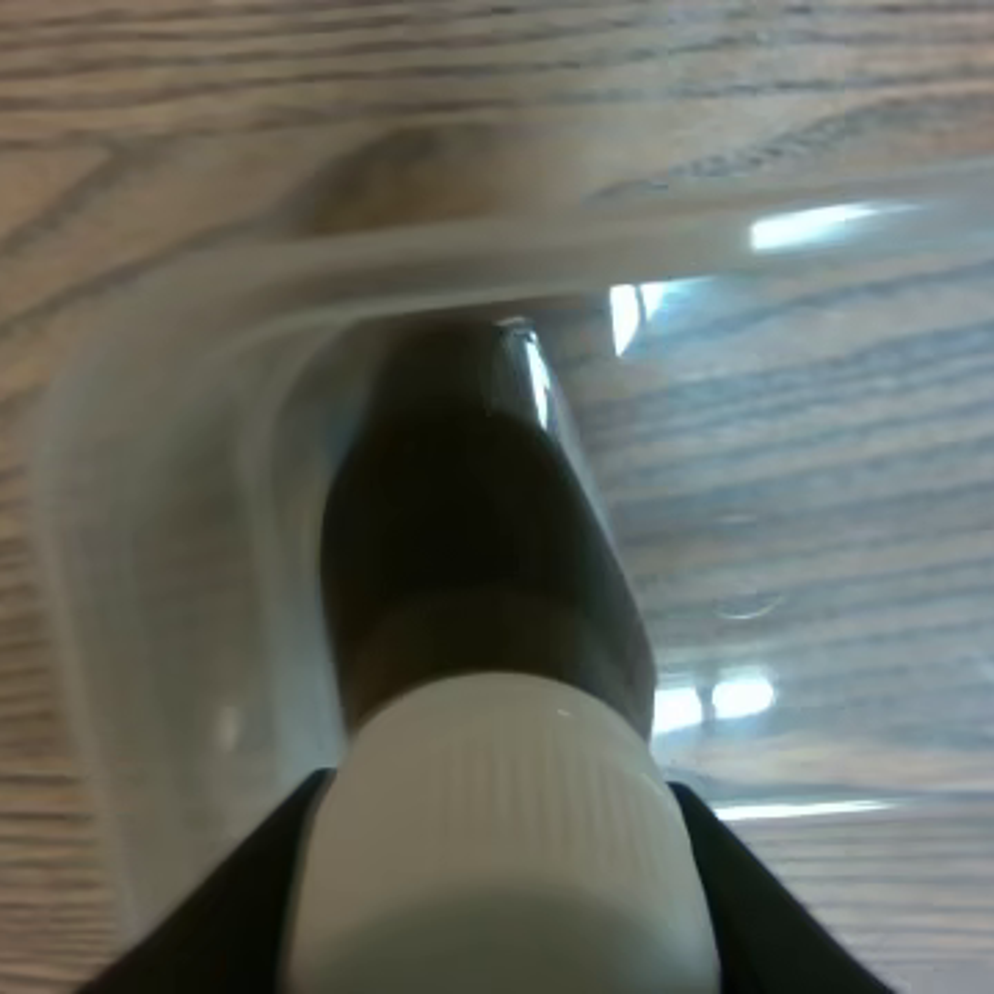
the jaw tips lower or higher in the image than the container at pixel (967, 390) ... lower
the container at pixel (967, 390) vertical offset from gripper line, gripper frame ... 1.9 centimeters up
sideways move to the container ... 8.7 centimeters to the right
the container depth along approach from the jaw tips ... 8.4 centimeters
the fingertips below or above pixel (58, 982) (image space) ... above
